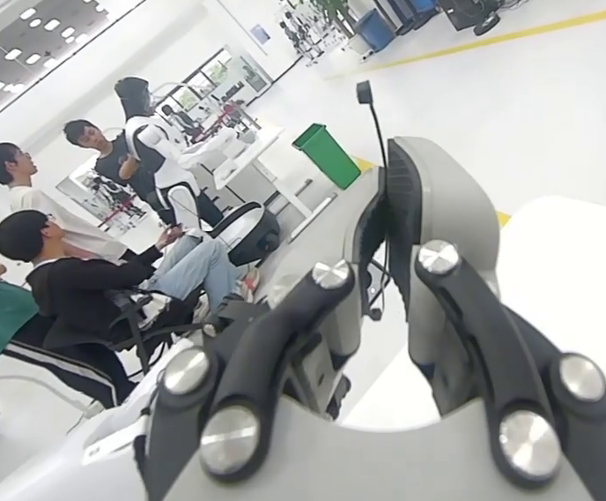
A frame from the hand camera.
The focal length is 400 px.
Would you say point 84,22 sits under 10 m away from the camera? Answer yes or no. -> yes
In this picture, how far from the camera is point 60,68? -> Maybe 5.91 m.
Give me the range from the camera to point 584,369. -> Roughly 0.07 m.
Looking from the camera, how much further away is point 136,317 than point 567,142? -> Approximately 0.94 m.
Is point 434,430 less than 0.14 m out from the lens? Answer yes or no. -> yes
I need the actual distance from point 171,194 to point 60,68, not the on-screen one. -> About 4.49 m.
